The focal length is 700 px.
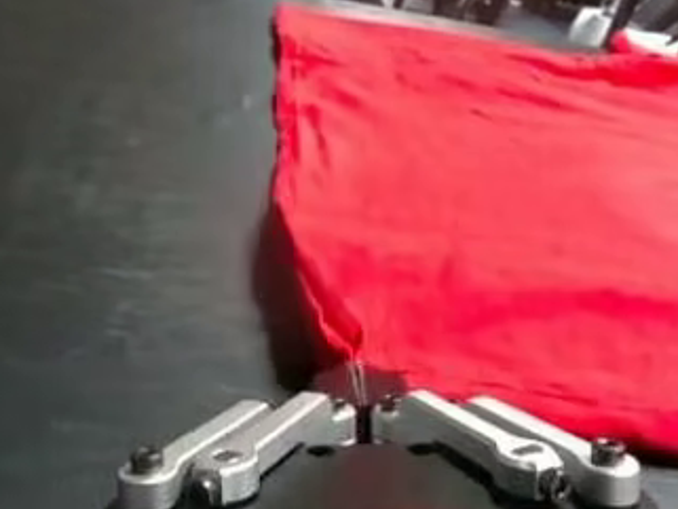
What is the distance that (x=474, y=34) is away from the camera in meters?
0.604

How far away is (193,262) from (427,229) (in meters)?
0.117

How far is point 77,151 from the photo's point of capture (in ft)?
1.081

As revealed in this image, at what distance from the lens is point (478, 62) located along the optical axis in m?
0.541

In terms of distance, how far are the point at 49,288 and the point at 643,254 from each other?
28.3 cm

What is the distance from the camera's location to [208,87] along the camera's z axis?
41.3 cm

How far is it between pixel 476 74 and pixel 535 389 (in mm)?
312

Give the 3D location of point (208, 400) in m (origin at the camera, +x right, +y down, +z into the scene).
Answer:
(-0.043, 0.047, 0.228)

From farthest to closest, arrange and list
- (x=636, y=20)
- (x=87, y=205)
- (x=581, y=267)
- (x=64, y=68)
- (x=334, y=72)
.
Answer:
(x=636, y=20) > (x=334, y=72) > (x=64, y=68) > (x=581, y=267) > (x=87, y=205)

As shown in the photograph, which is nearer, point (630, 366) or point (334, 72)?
point (630, 366)

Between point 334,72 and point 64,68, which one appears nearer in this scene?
point 64,68

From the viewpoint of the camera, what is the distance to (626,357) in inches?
11.50

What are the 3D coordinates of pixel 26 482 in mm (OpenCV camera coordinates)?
(-86, 63, 193)

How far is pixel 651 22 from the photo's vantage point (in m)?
2.968

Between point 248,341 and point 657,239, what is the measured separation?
240 mm

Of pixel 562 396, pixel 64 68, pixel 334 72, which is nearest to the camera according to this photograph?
pixel 562 396

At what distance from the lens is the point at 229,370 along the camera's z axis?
241 millimetres

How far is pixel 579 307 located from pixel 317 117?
0.187 m

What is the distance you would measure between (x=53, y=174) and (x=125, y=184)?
0.032 meters

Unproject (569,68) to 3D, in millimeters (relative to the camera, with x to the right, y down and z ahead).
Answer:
(189, -153, 565)

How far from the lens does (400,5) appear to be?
10.792 feet

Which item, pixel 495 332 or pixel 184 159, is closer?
pixel 495 332

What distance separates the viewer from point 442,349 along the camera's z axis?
0.272 metres
